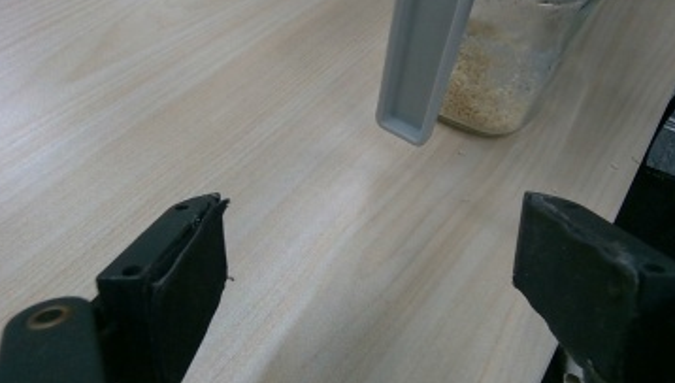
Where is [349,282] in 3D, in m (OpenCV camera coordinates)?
(0.004, 0.032, 0.146)

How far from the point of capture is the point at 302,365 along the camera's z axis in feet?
0.42

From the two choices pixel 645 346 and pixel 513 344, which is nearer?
pixel 645 346

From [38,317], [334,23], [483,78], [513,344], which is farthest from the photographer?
[334,23]

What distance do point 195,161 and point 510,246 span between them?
0.13 metres

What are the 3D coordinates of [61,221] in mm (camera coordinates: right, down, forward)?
(-106, 12, 156)

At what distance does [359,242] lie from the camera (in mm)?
155

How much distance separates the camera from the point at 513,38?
14.4 centimetres

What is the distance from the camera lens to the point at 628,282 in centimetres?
6.5

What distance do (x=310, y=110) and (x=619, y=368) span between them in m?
0.16

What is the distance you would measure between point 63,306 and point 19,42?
8.78 inches

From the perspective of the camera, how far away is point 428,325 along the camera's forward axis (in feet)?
0.45

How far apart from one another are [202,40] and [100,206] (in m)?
0.11

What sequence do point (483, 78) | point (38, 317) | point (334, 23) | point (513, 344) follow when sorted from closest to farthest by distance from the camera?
1. point (38, 317)
2. point (513, 344)
3. point (483, 78)
4. point (334, 23)

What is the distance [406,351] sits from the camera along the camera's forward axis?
0.13m

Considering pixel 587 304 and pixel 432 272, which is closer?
pixel 587 304

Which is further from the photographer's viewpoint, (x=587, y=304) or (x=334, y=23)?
(x=334, y=23)

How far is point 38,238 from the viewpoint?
15.2cm

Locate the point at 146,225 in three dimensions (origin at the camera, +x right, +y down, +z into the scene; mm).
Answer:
(-74, 13, 157)

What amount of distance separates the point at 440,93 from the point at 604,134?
0.345 feet

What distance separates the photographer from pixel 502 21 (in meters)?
0.14

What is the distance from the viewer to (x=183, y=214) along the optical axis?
0.274 ft

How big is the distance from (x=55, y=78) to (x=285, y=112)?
0.12m
